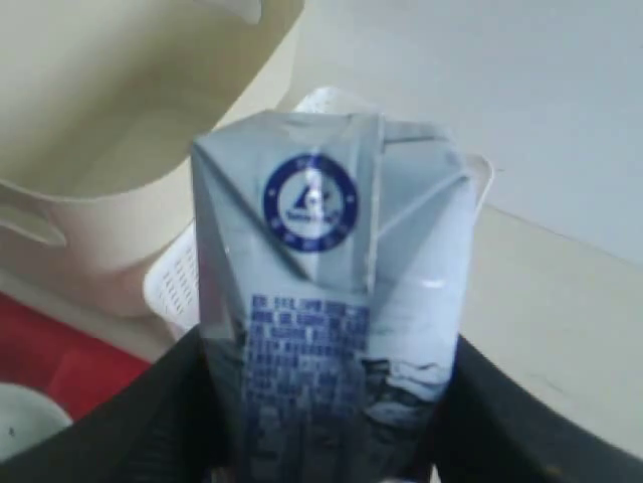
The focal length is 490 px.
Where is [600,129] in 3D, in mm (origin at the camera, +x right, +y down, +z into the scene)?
(195, -64, 348)

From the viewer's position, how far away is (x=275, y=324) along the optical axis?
3.03 inches

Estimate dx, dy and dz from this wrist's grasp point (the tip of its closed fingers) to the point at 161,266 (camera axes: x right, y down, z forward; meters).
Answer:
(-0.089, -0.009, 0.154)

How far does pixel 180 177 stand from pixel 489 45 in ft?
0.742

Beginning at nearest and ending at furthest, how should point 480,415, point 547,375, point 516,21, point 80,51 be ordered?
point 480,415
point 516,21
point 547,375
point 80,51

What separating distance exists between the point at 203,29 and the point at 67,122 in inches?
5.36

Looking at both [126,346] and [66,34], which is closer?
[126,346]

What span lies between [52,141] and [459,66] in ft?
1.056

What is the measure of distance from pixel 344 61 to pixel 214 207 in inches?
13.64

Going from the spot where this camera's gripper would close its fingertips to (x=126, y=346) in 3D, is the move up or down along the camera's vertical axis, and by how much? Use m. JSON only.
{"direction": "down", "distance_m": 0.049}

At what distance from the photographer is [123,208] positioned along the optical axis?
0.237 m

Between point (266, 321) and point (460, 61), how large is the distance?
0.326 metres

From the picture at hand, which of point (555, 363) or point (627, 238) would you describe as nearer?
point (555, 363)

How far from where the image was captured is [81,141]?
425 millimetres

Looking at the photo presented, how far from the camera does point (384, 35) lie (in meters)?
0.365

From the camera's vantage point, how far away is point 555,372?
35.8 cm

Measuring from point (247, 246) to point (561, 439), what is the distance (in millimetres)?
51

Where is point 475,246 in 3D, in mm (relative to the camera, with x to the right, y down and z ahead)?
(131, 20, 418)

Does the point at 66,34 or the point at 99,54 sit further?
the point at 99,54

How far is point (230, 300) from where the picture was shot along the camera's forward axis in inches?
3.08

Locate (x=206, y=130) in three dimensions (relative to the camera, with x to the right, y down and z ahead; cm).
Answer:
(-10.4, -8.4, 45.7)

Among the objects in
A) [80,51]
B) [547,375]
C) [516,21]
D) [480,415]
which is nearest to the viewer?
[480,415]

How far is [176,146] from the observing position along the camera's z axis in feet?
1.442

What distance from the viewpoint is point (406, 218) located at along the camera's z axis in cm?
7.4

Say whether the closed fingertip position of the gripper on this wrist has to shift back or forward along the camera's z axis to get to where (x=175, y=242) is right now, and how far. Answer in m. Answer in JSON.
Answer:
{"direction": "forward", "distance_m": 0.163}

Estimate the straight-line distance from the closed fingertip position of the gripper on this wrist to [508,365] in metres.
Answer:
0.281

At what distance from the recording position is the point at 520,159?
394 mm
